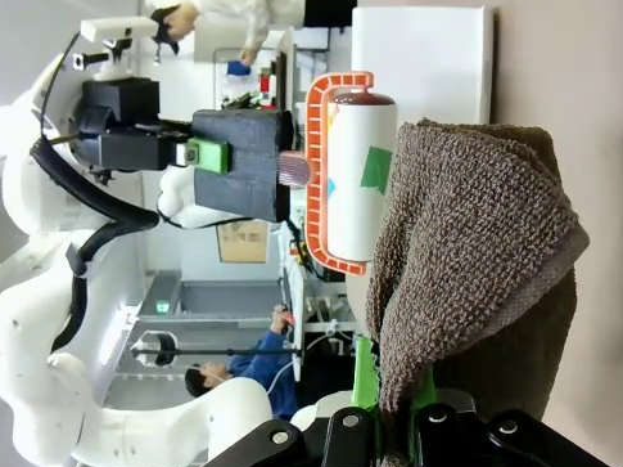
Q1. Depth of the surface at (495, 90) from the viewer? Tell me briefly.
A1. Depth: 31.6 centimetres.

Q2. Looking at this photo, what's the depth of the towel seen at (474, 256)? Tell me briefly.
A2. Estimated at 10.9 centimetres.

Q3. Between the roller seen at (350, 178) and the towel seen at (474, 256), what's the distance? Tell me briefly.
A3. Best guess: 16.9 centimetres.

